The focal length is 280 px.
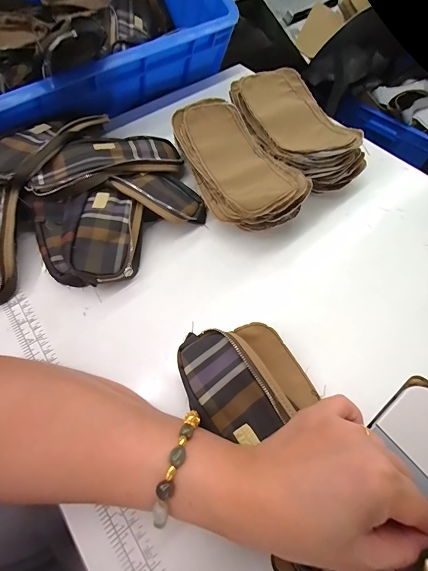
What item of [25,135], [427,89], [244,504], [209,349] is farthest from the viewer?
[427,89]

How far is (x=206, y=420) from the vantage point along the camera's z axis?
9.09 inches

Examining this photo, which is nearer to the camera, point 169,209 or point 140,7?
point 169,209

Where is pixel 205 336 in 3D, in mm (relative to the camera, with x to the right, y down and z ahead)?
(-7, 46, 256)

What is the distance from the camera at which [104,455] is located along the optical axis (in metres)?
0.17

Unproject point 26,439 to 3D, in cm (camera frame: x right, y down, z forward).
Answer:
(-11.3, 9.3, 17.2)

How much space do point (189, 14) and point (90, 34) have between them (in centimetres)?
30.0

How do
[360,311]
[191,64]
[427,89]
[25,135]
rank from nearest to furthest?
[360,311] < [25,135] < [191,64] < [427,89]

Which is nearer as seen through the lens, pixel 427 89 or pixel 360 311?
pixel 360 311

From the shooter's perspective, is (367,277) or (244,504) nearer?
(244,504)

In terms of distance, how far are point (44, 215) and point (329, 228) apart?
330 millimetres

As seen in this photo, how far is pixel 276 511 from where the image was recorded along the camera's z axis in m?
0.16

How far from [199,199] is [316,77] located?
1123mm

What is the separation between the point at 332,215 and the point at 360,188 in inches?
2.44

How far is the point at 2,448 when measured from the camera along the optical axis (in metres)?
0.17

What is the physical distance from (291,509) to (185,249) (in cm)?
24.7

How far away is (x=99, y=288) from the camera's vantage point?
299mm

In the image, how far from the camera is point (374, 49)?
1.09 m

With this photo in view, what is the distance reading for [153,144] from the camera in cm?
37.0

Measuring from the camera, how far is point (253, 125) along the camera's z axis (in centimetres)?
37.9

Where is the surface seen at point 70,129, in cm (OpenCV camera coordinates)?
(-17.9, -19.5, 35.5)

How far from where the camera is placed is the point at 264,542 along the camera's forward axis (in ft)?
0.54

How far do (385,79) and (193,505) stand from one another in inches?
49.66
